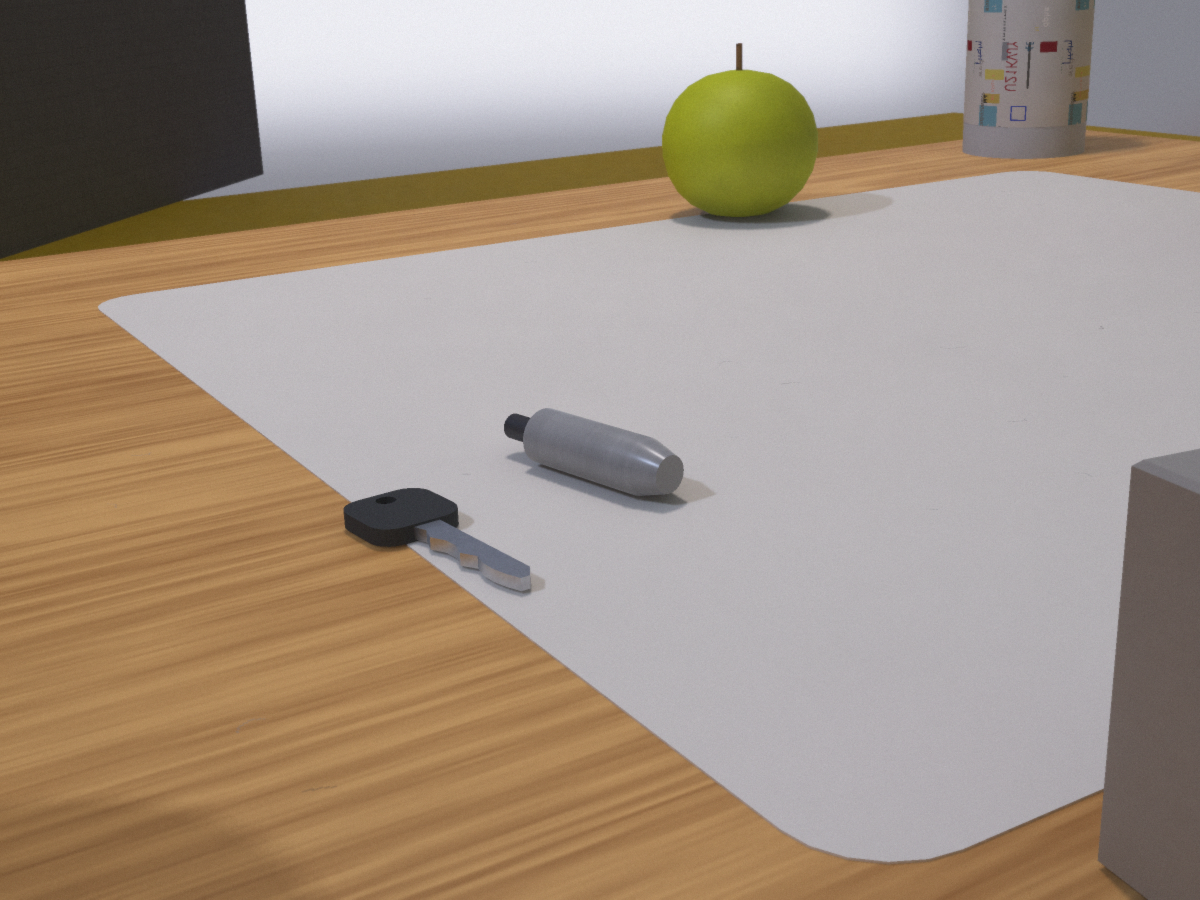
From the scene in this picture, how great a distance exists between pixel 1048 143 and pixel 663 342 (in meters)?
0.39

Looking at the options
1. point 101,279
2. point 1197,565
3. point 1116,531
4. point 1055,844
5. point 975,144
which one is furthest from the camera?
point 975,144

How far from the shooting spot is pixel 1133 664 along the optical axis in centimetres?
16.1

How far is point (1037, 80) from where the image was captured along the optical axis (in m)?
0.71

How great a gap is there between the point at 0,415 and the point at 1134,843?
0.953 feet

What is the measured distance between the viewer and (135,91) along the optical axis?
448.5 cm

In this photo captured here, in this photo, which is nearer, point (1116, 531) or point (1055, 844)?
point (1055, 844)

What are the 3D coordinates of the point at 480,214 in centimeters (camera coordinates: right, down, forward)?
(-5.0, -9.8, 61.9)

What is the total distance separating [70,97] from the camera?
4.17m

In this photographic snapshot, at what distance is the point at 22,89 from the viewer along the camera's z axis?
3.96 meters

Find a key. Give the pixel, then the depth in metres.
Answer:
[431, 527], 0.273 metres

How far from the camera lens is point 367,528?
27.4 cm

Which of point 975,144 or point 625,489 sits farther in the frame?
point 975,144

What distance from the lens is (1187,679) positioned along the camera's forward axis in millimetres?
154

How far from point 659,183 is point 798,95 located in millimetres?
125

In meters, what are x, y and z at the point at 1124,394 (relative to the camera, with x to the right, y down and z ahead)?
(0.123, -0.013, 0.347)

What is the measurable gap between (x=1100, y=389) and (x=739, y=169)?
0.24 m

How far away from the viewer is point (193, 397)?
1.222 ft
